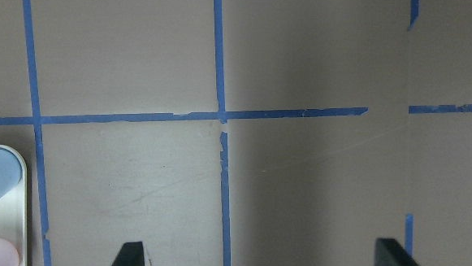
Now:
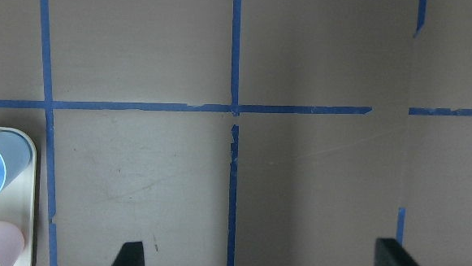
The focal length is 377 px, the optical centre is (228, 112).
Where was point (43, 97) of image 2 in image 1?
[31, 113]
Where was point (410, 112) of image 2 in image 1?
[410, 111]
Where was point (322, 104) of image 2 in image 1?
[314, 107]
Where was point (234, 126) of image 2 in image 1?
[222, 133]
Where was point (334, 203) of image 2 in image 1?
[334, 211]
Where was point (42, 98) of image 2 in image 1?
[30, 114]
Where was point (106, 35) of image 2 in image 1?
[89, 48]
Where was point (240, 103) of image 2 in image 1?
[227, 110]
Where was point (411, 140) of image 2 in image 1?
[414, 140]
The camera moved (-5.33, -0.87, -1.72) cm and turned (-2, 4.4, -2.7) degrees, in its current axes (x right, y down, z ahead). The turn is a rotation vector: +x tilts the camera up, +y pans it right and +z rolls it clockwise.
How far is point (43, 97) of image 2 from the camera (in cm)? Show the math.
In image 1: (31, 113)
Lens distortion: small
Corrected for the turn = (31, 113) rotated by (2, -4.4, 2.7) degrees = (-7, 89)
Parallax in x = -7 - 43 = -50 px
Pixels from centre = -7 - 228 = -235 px
Depth = (focal length · move right - pixels from centre · move ahead) / parallax = (377 · (-5.33) - (-235) · (-1.72)) / (-50) = (-2009.41 - 404.2) / (-50) = -2413.61 / (-50) = 48.3 cm
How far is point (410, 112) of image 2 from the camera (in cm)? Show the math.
In image 1: (410, 111)
Lens distortion: small
Corrected for the turn = (410, 111) rotated by (2, -4.4, 2.7) degrees = (376, 106)
Parallax in x = 376 - 410 = -34 px
Pixels from centre = 376 - 228 = 148 px
Depth = (focal length · move right - pixels from centre · move ahead) / parallax = (377 · (-5.33) - 148 · (-1.72)) / (-34) = (-2009.41 - (-254.56)) / (-34) = -1754.85 / (-34) = 51.6 cm
